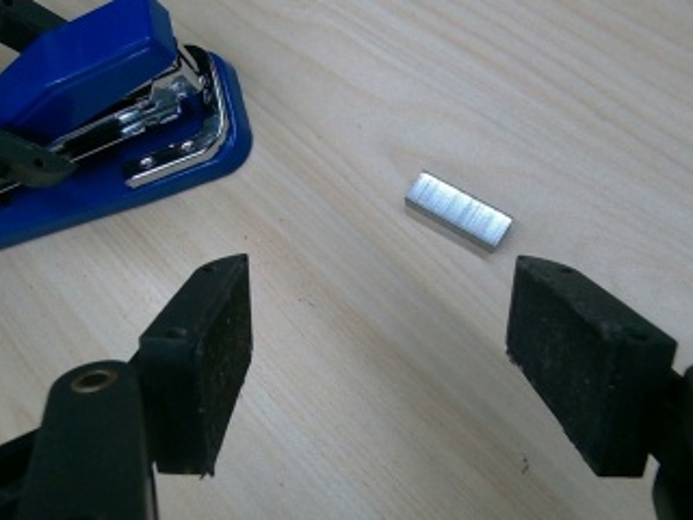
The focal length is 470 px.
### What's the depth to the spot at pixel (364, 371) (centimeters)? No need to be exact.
16cm

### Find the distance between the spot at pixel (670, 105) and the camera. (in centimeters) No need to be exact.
17cm

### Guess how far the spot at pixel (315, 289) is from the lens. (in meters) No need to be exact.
0.17m

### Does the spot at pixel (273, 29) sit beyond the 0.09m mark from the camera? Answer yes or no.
Yes

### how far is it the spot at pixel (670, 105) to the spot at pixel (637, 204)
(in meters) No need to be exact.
0.04m

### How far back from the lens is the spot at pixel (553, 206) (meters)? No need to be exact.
0.16m

